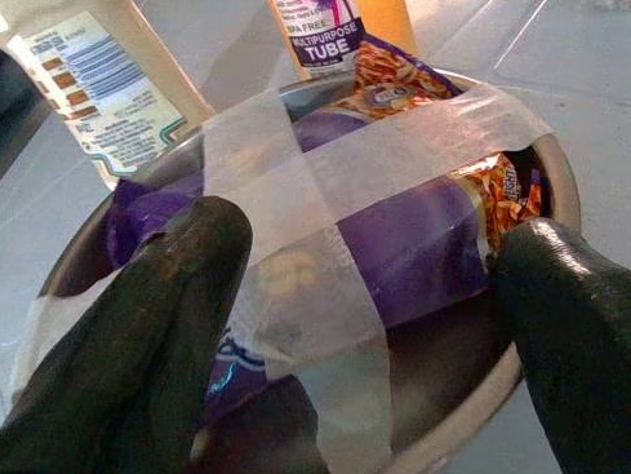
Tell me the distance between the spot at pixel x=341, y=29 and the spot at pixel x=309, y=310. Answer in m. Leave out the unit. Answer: 0.106
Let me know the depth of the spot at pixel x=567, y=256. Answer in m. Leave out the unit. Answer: 0.077
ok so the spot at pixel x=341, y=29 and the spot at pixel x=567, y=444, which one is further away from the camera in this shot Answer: spot at pixel x=341, y=29
